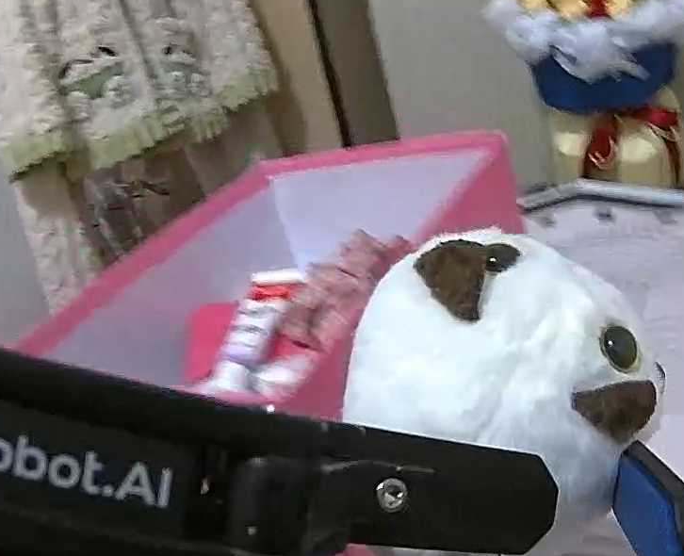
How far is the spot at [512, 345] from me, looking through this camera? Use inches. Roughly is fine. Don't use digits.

five inches

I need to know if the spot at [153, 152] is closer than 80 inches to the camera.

yes

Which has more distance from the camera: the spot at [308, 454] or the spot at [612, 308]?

the spot at [612, 308]

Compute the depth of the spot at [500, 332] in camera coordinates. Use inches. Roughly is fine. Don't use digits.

five inches

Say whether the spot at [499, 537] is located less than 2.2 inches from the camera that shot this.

no

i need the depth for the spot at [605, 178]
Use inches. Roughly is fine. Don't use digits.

thirty-five inches

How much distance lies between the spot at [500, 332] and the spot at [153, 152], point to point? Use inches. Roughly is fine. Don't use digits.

forty-six inches

